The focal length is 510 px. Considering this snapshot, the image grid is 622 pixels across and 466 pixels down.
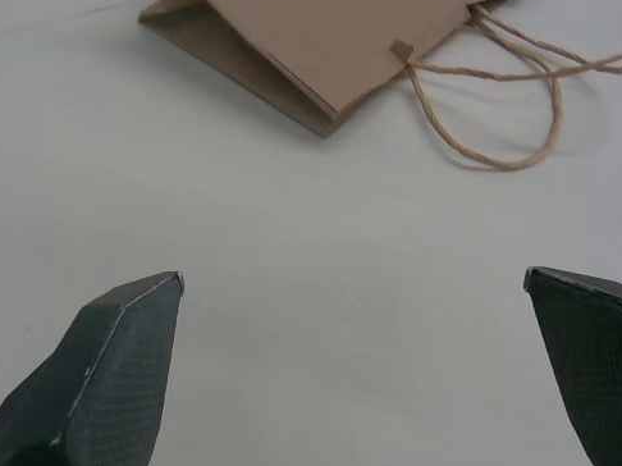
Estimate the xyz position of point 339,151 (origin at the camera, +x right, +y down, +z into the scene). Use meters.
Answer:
(0.012, -0.032, 0.204)

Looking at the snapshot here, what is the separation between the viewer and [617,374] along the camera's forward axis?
2.90 inches

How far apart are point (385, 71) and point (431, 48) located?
0.114 ft

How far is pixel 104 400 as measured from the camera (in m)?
0.062

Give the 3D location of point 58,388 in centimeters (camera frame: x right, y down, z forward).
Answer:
(-3.0, 1.9, 5.9)

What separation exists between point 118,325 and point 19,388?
0.014 meters

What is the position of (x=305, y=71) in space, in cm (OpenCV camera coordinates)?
(-0.2, -6.4, 20.1)

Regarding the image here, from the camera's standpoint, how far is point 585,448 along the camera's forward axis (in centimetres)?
8.2

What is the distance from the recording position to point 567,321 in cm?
8.7

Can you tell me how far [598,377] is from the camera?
79 mm

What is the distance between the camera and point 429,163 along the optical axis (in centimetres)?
20.6

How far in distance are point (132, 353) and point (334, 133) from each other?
0.158 metres

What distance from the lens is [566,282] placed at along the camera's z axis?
3.39 inches

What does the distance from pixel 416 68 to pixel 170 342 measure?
0.193 metres

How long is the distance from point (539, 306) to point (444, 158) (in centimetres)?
12.2

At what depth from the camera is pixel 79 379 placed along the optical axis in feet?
0.195

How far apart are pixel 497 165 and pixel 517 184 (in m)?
0.012

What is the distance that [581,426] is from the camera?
8.3 centimetres
